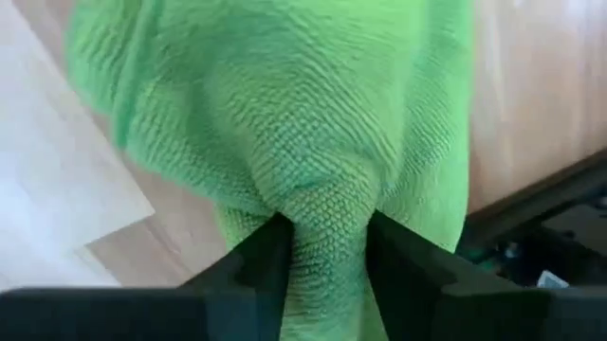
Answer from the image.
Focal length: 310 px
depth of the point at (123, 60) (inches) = 3.9
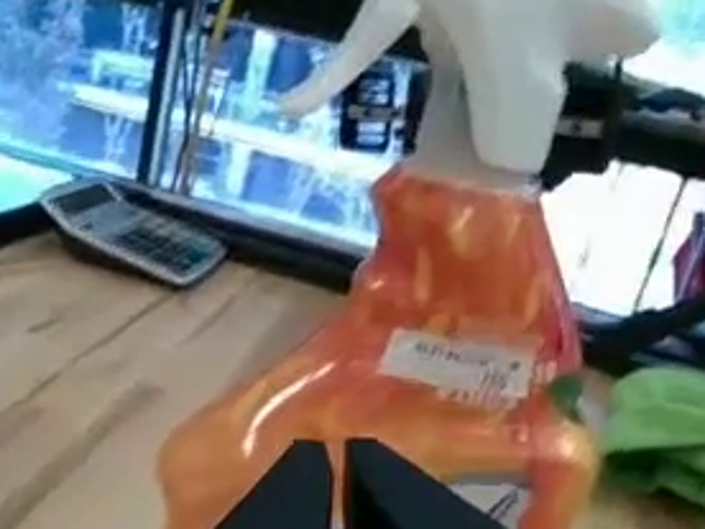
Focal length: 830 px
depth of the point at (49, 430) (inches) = 16.7
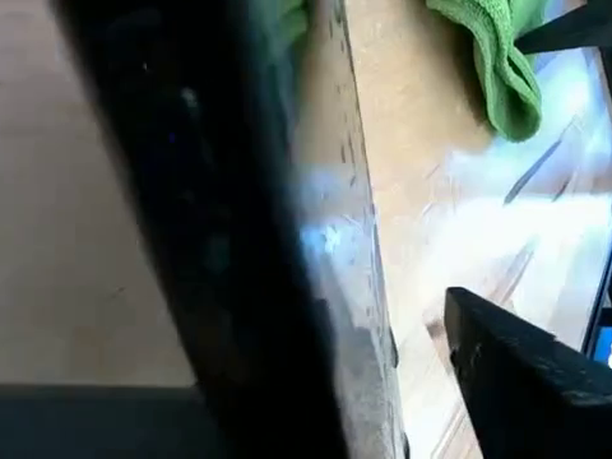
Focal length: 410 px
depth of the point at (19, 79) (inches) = 3.6
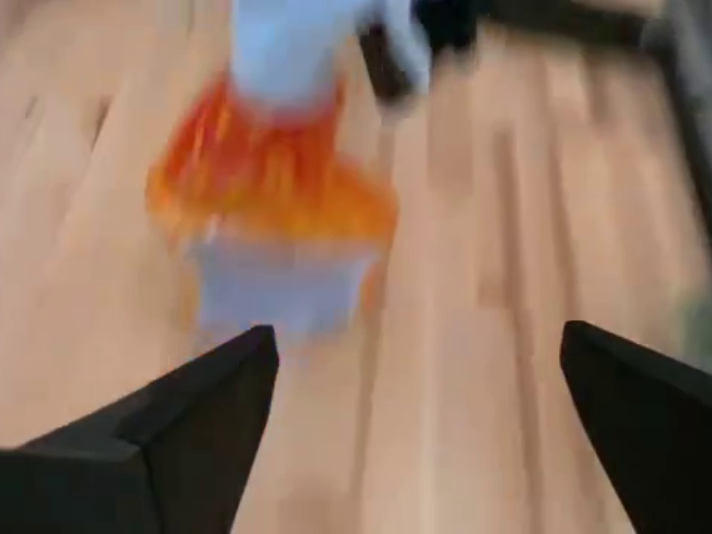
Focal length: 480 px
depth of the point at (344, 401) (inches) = 12.4
